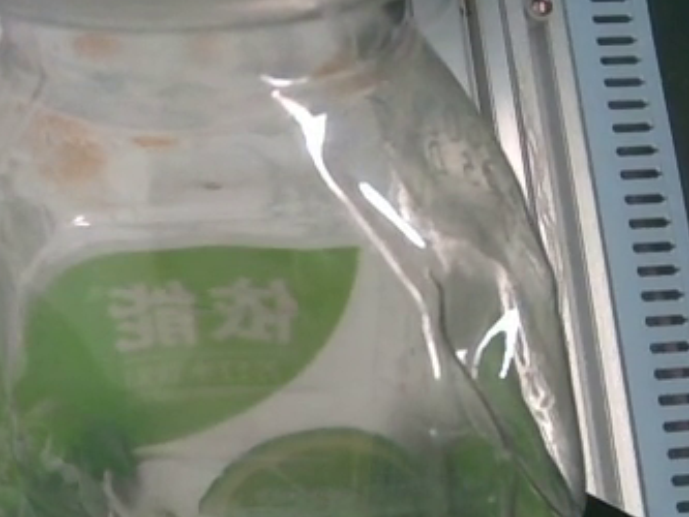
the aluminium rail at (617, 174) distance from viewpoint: 37.6 cm.
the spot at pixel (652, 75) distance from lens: 39.2 cm.
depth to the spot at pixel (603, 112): 38.3 cm.
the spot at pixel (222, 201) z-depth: 34.2 cm.
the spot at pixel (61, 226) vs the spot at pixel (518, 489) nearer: The spot at pixel (518, 489).
